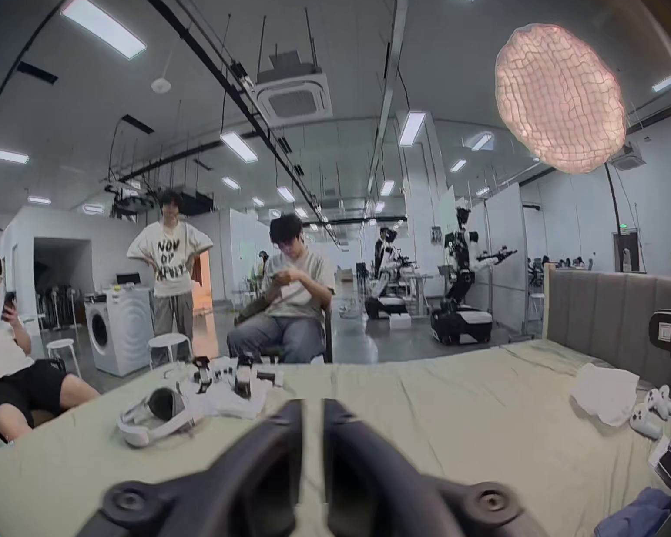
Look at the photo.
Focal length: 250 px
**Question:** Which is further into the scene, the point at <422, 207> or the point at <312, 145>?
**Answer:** the point at <312, 145>

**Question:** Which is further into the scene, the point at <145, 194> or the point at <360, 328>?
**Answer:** the point at <145, 194>

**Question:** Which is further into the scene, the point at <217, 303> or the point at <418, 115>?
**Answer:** the point at <217, 303>

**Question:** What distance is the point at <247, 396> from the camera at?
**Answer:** 67 centimeters

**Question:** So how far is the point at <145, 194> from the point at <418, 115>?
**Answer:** 707 centimeters

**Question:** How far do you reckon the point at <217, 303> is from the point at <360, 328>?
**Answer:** 507 centimeters

